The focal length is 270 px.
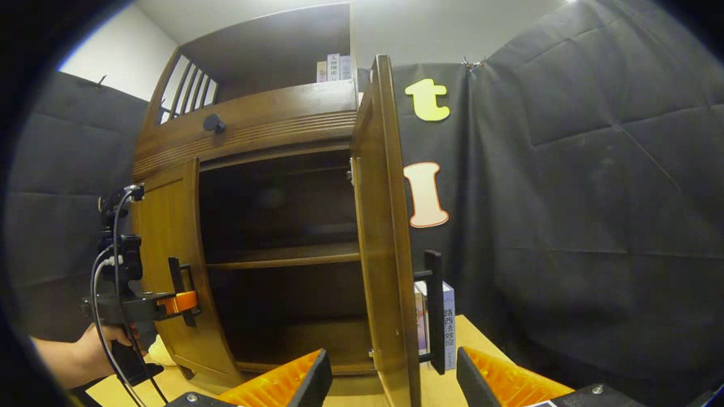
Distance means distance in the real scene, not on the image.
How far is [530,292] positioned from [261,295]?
2.903 ft

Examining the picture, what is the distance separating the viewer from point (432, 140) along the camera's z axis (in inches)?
45.68

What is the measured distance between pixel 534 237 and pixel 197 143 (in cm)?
92.9

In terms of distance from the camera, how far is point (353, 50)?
1.685 feet

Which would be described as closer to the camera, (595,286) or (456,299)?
(595,286)

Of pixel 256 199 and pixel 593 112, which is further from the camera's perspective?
pixel 256 199

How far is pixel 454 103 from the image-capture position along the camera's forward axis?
45.97 inches

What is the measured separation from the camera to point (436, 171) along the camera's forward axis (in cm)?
113.8

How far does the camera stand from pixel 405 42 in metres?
1.29

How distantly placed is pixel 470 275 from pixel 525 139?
2.250 feet

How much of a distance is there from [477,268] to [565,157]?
0.64 meters

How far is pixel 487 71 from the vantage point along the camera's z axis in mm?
966

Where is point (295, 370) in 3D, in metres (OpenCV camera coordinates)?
(-0.039, 0.097, 0.108)

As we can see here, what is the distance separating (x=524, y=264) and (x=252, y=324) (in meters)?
0.93

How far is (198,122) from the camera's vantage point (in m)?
0.47

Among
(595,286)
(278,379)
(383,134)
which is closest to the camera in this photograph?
(278,379)

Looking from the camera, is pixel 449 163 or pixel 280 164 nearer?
pixel 280 164

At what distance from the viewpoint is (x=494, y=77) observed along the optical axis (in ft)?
3.00

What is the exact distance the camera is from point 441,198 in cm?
112.5

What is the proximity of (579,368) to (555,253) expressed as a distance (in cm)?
39.2

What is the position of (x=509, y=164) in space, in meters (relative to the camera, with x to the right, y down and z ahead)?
(0.514, -0.171, 0.814)

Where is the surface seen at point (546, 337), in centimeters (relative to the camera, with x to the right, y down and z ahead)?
(54.1, 43.6, 52.9)

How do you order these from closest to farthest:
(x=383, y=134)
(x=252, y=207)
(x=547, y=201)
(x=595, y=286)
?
1. (x=383, y=134)
2. (x=595, y=286)
3. (x=547, y=201)
4. (x=252, y=207)
